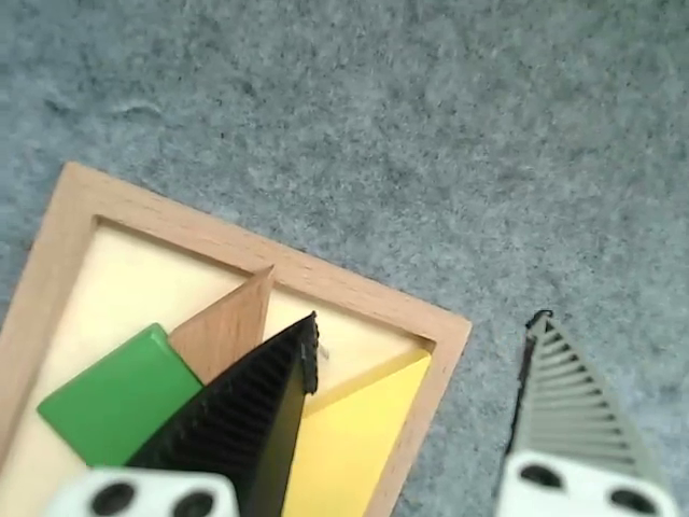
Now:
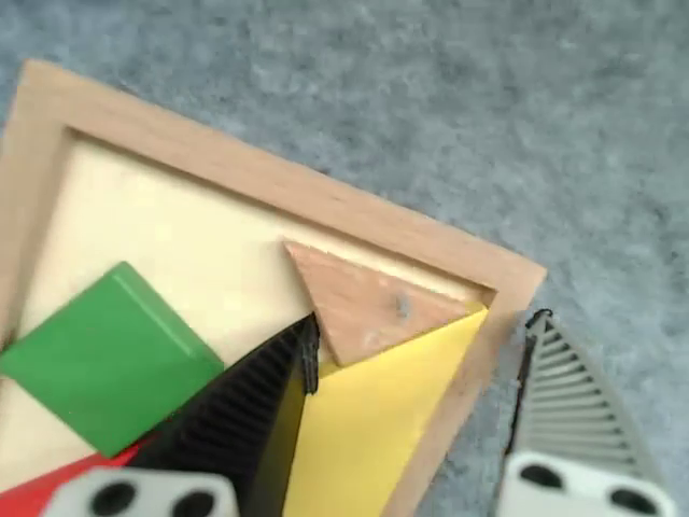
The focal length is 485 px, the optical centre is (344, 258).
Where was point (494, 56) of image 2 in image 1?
[426, 166]
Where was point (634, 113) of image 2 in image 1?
[528, 207]
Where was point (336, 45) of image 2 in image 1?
[310, 155]
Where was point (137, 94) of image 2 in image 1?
[152, 188]
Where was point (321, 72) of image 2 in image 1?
[299, 174]
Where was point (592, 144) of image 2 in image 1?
[500, 230]
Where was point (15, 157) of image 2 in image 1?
[52, 237]
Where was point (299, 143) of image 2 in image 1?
[281, 227]
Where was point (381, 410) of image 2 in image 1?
[348, 450]
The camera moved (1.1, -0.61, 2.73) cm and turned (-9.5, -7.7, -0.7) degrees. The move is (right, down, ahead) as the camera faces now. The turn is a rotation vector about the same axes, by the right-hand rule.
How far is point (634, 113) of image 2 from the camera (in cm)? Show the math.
Match in image 1: (528, 207)
Lens distortion: small
Without the rotation = (528, 207) rotated by (9.5, 7.7, 0.7) degrees = (616, 120)
Parallax in x = 616 - 634 = -18 px
Pixels from centre = 616 - 344 = 272 px
Depth = (focal length * move right - pixels from centre * move ahead) / parallax = (485 * 1.1 - 272 * 2.73) / (-18) = (533.5 - 742.56) / (-18) = -209.06 / (-18) = 11.6 cm
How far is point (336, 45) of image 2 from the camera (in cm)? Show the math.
Match in image 1: (310, 155)
Lens distortion: small
Without the rotation = (310, 155) rotated by (9.5, 7.7, 0.7) degrees = (377, 67)
Parallax in x = 377 - 336 = 41 px
Pixels from centre = 377 - 344 = 33 px
Depth = (focal length * move right - pixels from centre * move ahead) / parallax = (485 * 1.1 - 33 * 2.73) / 41 = (533.5 - 90.09) / 41 = 443.41 / 41 = 10.8 cm
